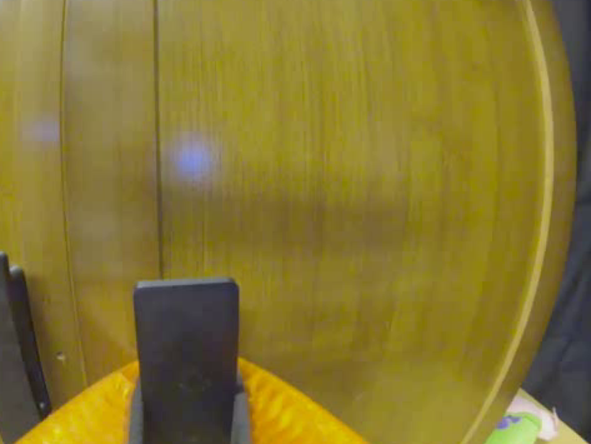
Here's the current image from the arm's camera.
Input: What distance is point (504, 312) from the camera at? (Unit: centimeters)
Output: around 21.4 cm
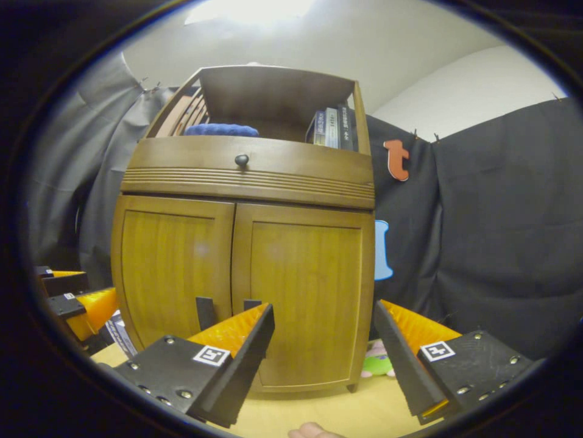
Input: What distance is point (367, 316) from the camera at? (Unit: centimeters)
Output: around 33.6 cm
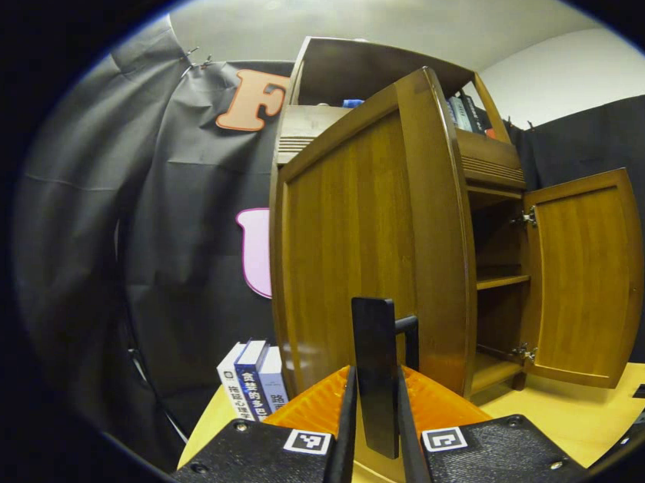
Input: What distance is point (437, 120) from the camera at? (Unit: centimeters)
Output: around 13.0 cm
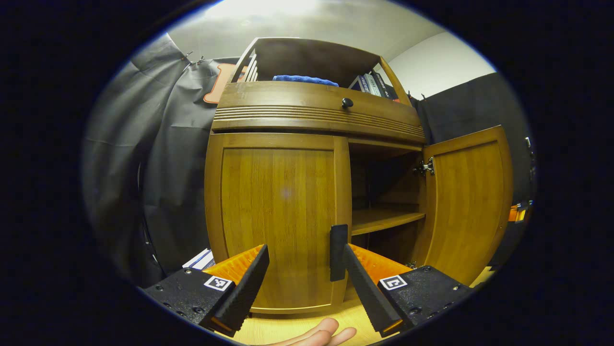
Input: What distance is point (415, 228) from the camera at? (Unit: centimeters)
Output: around 37.3 cm
